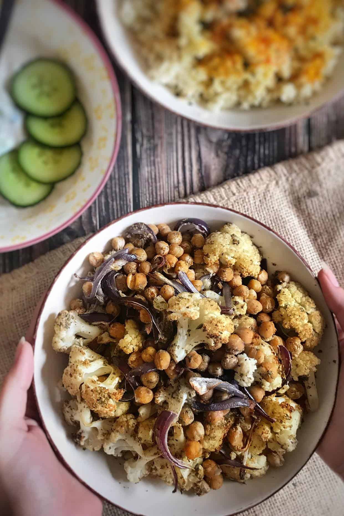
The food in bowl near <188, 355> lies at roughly 34 cm from the camera.
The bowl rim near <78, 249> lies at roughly 36 cm from the camera.
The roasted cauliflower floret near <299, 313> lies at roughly 36 cm from the camera.
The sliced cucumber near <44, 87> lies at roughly 37 cm from the camera.
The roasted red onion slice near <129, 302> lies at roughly 35 cm from the camera.
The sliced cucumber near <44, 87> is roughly 4 cm across.
